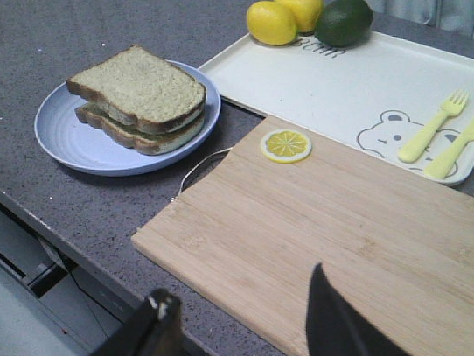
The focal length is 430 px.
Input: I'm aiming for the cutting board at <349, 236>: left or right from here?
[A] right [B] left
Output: [A]
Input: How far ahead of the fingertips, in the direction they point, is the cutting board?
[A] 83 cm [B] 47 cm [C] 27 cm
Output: [C]
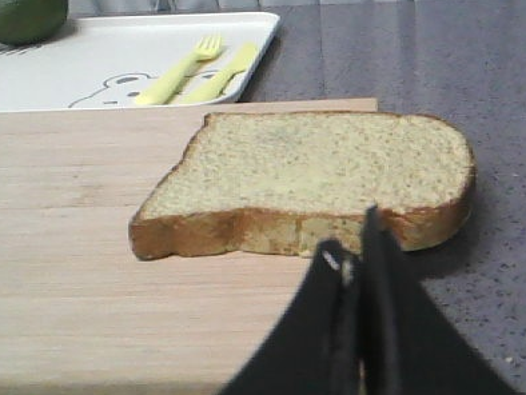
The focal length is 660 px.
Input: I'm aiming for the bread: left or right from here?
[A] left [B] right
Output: [A]
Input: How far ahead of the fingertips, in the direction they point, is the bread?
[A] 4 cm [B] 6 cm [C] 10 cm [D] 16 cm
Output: [D]
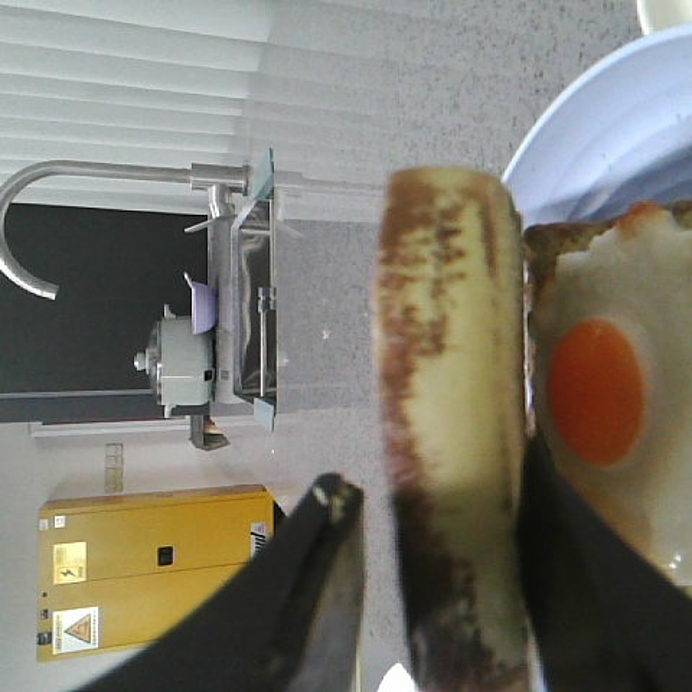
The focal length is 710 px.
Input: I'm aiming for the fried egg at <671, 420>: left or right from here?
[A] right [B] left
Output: [A]
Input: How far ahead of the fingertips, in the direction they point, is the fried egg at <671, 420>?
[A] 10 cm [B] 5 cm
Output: [B]
